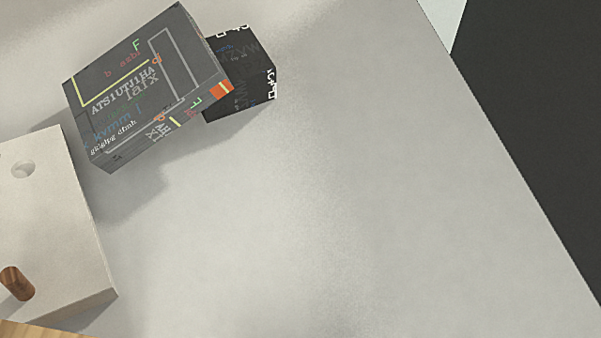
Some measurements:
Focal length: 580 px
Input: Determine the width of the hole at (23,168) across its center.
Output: 0.015 m
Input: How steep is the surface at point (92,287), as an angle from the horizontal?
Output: 0°
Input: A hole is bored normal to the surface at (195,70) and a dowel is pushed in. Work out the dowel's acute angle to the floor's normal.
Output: 23°
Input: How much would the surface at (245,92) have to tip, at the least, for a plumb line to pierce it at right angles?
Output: 90°
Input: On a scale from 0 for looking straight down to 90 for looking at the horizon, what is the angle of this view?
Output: 35°
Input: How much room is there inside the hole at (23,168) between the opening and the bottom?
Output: 0.004 m
